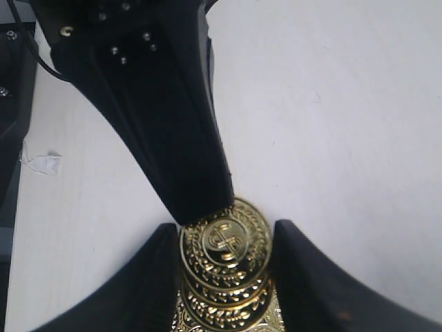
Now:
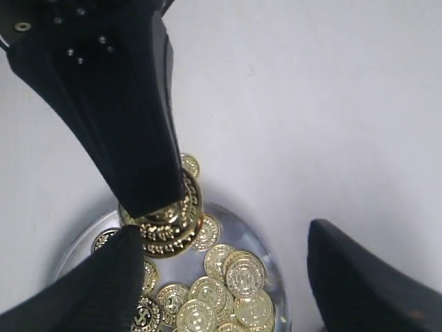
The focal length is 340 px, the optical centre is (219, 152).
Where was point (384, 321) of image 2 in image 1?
on the gripper
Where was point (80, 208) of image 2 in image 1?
[137, 234]
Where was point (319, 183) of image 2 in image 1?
[394, 226]
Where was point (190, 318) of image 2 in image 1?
out of view
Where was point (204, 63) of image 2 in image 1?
[267, 91]
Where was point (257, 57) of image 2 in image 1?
[324, 84]
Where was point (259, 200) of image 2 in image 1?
[324, 241]
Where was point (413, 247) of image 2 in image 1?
out of view
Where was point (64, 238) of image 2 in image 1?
[120, 264]
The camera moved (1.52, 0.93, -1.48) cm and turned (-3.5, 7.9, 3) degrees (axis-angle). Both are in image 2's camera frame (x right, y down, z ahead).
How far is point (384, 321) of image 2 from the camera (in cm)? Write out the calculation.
Same point in image 1: it moves with the camera, so can't triangulate
Depth ≈ 6.8 cm
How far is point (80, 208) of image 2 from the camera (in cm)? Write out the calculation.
Same point in image 1: (137, 234)
Lens distortion: small
With the camera's turn undone = (137, 234) rotated by (3.5, -7.9, -3) degrees = (91, 221)
Shift in y = 221 - 208 = 13 px
Pixels from centre = 221 - 152 = 69 px
Depth = (focal length × move down - pixels from centre × move ahead) / shift = (340 × 0.93 - 69 × (-1.48)) / 13 = (316.2 - (-102.12)) / 13 = 418.32 / 13 = 32.2 cm
